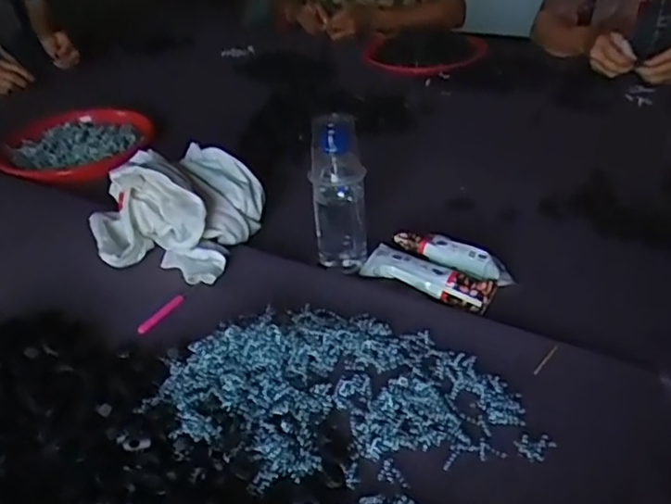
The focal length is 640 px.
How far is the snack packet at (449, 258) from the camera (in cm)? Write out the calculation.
Edges: (393, 236), (515, 282)
True size ≈ 14.9 cm
Size in pixels = √((515 − 393)² + (282 − 236)²) = 130 px
Distance = focal length × true size / size in pixels = 640 × 14.9 / 130 = 73.4 cm
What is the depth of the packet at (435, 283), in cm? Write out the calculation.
Edges: (367, 258), (492, 298)
True size ≈ 14.6 cm
Size in pixels = √((492 − 367)² + (298 − 258)²) = 131 px
Distance = focal length × true size / size in pixels = 640 × 14.6 / 131 = 71.3 cm
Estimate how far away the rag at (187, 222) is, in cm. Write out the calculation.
Edges: (88, 218), (261, 218)
True size ≈ 21.4 cm
Size in pixels = 261 − 88 = 173 px
Distance = focal length × true size / size in pixels = 640 × 21.4 / 173 = 79.2 cm
